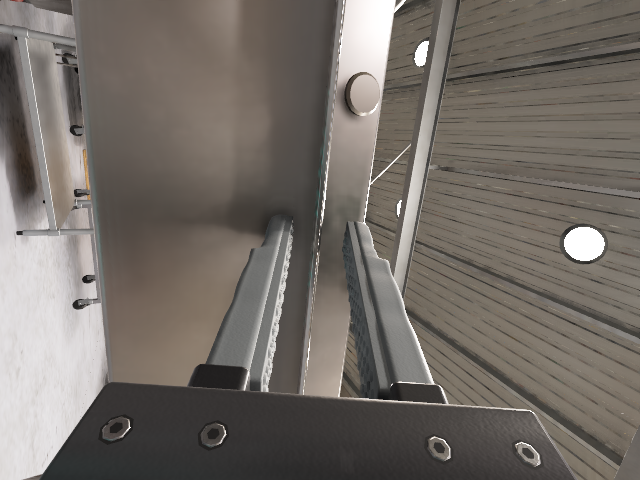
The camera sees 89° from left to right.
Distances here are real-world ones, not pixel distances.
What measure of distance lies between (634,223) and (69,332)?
18.944 feet

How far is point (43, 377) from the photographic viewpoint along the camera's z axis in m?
2.23

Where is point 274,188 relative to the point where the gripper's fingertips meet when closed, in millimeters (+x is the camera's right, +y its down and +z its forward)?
(-24, -24, 5)

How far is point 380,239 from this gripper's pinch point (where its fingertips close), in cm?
731.1

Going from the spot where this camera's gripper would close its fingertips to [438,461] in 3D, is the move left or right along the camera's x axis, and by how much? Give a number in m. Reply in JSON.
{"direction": "right", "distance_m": 0.020}

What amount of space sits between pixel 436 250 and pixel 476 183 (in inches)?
51.89

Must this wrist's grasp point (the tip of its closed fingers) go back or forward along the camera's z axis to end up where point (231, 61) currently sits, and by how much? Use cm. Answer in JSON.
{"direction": "back", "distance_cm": 2.2}

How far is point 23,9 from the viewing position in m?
2.18

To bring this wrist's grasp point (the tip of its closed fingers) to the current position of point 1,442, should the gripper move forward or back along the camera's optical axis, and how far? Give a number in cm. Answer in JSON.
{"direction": "forward", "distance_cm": 143.2}

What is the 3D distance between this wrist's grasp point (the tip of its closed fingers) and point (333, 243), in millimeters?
34

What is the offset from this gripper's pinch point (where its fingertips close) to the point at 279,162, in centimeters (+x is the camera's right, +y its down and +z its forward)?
(-2.0, -3.7, 0.2)

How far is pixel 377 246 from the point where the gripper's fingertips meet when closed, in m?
7.41

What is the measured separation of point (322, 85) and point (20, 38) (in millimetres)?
2243

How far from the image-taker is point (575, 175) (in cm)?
394.2

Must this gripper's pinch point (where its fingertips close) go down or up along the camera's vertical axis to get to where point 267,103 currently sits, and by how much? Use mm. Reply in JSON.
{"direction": "up", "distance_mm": 63}

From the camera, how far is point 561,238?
3.83m

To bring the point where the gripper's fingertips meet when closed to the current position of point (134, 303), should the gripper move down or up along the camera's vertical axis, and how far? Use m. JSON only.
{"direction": "down", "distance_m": 0.034}

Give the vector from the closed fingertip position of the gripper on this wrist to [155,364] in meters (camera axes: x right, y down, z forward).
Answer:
(-0.086, 0.069, 0.003)

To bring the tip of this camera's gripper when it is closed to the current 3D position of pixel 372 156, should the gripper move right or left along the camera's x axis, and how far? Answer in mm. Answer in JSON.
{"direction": "right", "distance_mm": 32}

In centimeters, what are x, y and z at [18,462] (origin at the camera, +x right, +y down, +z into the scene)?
(-165.5, 122.1, 178.0)
